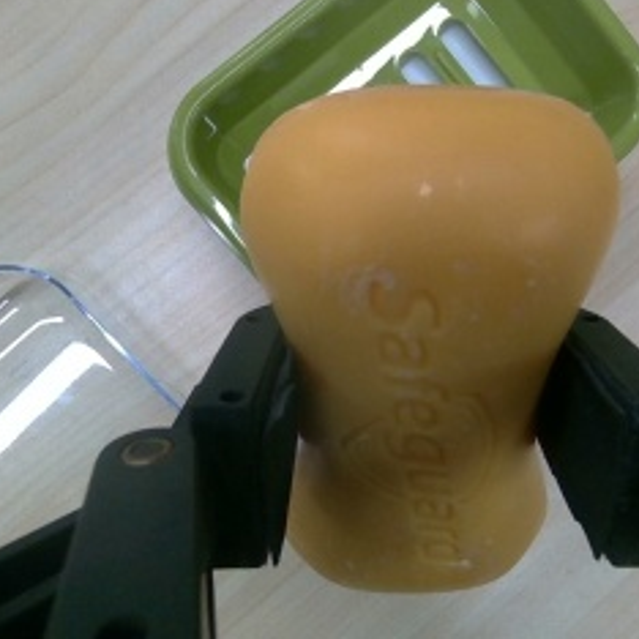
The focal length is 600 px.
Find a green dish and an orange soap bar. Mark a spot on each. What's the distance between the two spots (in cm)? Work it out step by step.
Green dish: pixel (536, 36), depth ≈ 19.2 cm
Orange soap bar: pixel (430, 197), depth ≈ 6.9 cm
Gap in the image plane ≈ 9.1 cm
Depth gap = 19.2 - 6.9 = 12.3 cm
Distance = sqrt(gap in the image plane^2 + depth gap^2) = sqrt(9.1^2 + 12.3^2) = 15.3 cm
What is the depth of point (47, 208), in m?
0.190
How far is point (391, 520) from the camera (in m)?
0.090
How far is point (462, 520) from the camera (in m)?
0.089
